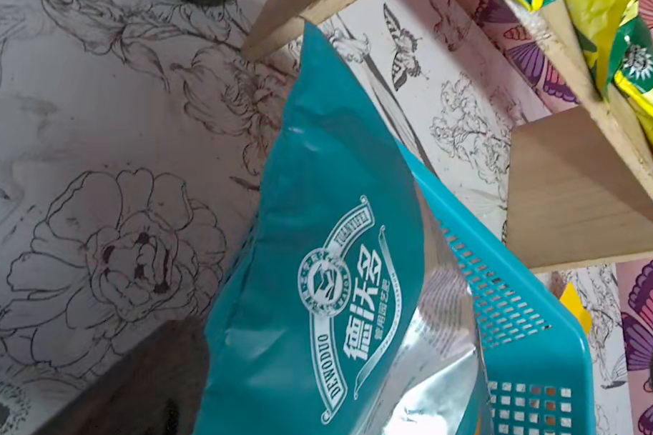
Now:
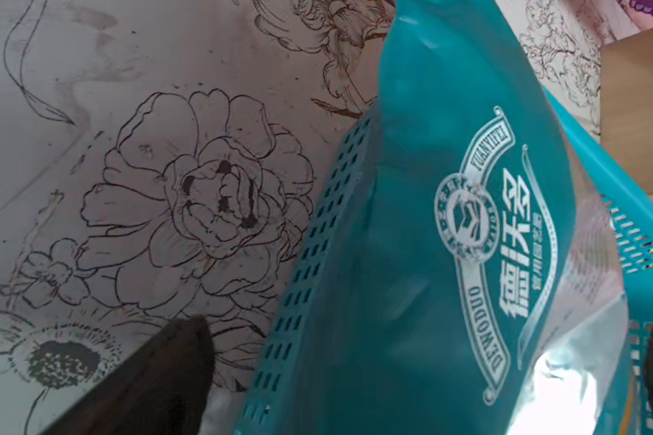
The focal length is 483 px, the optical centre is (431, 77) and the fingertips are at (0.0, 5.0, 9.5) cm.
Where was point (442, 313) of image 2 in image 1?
[294, 354]
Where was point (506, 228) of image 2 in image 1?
[357, 291]
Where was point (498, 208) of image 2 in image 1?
[352, 275]
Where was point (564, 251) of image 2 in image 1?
[409, 310]
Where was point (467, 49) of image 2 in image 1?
[343, 151]
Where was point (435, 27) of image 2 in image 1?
[318, 134]
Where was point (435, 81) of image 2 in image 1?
[313, 176]
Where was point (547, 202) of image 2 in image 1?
[397, 271]
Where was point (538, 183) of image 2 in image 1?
[391, 256]
